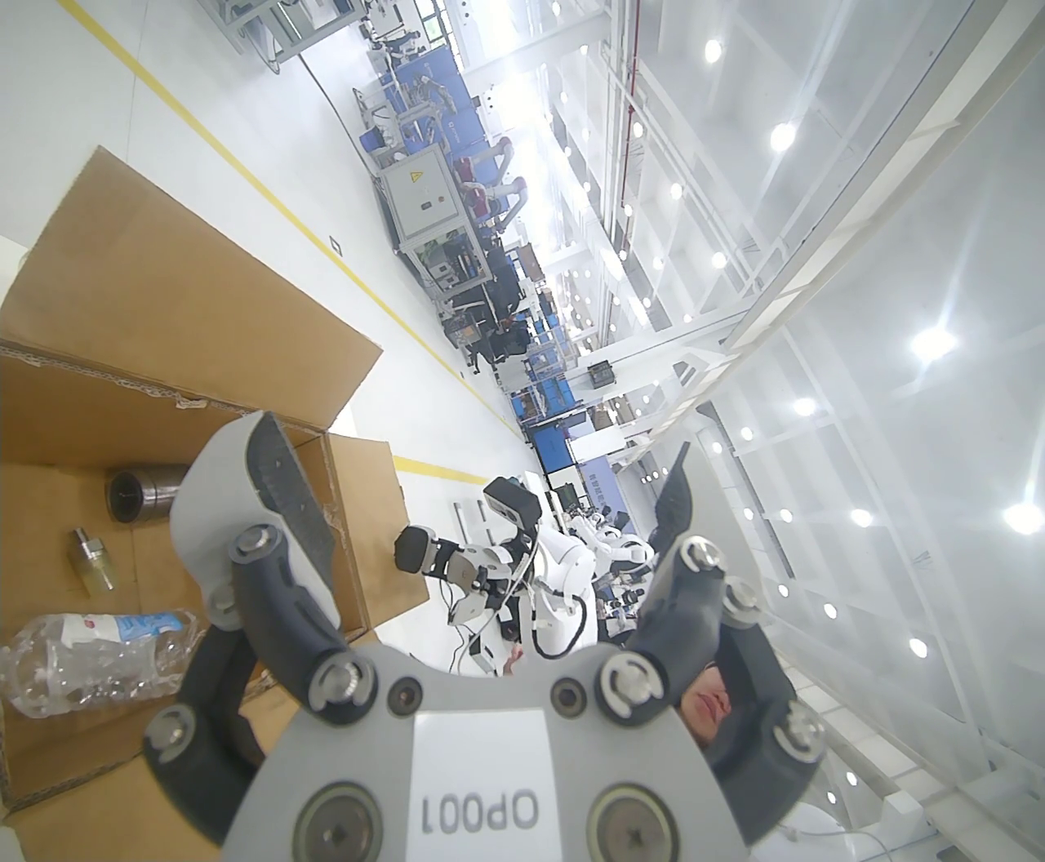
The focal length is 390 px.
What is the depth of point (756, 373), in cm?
699.1
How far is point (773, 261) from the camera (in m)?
5.48
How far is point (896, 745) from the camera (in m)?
5.97
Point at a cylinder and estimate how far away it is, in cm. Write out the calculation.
Pixel: (144, 493)
Edges: (146, 466), (149, 521)
Apparent size = √((149 - 146)² + (521 - 466)²) = 55 px
True size ≈ 5.3 cm
Depth = focal length · true size / apparent size = 390 · 5.3 / 55 = 37.6 cm
